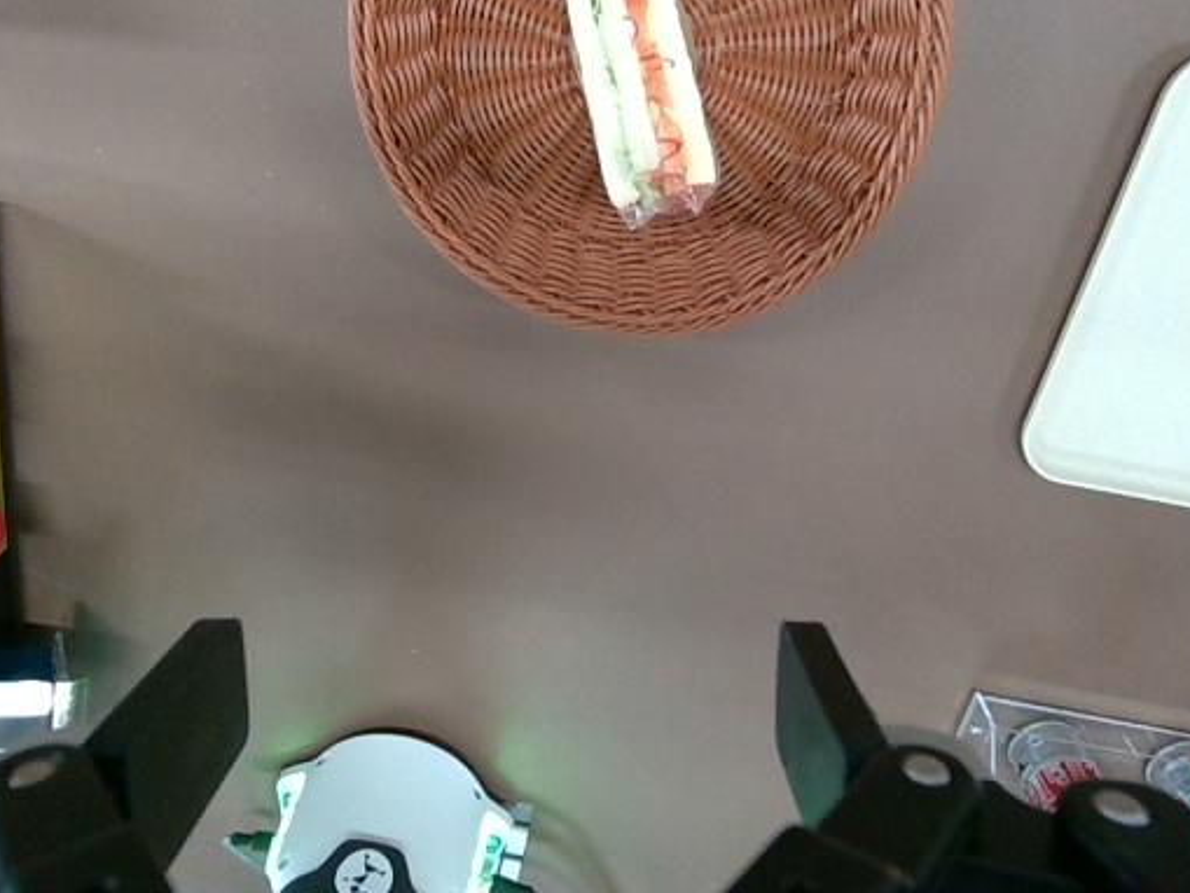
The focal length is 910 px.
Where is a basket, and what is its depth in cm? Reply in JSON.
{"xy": [461, 216], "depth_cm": 50.2}
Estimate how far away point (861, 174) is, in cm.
47.4
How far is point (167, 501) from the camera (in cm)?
64.0
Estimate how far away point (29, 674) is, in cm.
62.2
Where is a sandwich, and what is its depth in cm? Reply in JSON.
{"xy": [644, 73], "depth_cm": 41.4}
